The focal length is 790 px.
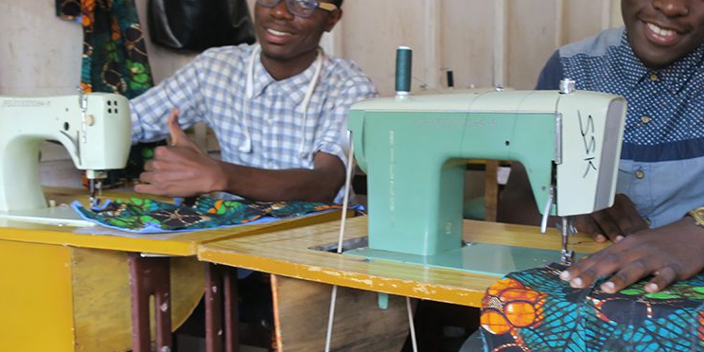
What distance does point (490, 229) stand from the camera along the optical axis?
1.64 metres

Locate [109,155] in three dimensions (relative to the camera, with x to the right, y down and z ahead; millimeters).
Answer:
(-548, -48, 1864)

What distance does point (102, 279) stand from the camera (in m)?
1.67

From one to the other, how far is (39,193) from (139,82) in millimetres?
682

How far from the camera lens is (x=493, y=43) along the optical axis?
4714 millimetres

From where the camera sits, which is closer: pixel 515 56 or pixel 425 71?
pixel 425 71

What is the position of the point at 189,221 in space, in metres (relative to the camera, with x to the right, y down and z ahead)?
(-0.34, 0.10, 1.73)

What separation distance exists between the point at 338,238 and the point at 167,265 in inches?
14.8

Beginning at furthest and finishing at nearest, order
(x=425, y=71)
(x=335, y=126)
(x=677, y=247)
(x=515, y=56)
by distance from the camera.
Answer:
1. (x=515, y=56)
2. (x=425, y=71)
3. (x=335, y=126)
4. (x=677, y=247)

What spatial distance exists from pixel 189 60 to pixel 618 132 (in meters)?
2.07

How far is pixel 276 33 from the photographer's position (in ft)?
7.58

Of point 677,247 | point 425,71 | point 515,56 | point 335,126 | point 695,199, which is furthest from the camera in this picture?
point 515,56

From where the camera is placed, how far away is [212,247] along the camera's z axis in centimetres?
152

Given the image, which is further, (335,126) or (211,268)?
(335,126)

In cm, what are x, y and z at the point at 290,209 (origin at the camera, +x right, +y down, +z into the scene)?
(-14, 8, 189)

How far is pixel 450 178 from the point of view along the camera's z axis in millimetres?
1430

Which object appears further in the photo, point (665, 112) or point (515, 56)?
point (515, 56)

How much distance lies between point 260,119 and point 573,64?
97cm

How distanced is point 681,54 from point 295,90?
1155mm

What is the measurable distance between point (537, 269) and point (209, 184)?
39.4 inches

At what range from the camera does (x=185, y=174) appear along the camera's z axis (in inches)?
75.8

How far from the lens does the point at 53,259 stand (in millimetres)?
1648

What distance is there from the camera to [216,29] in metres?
2.85
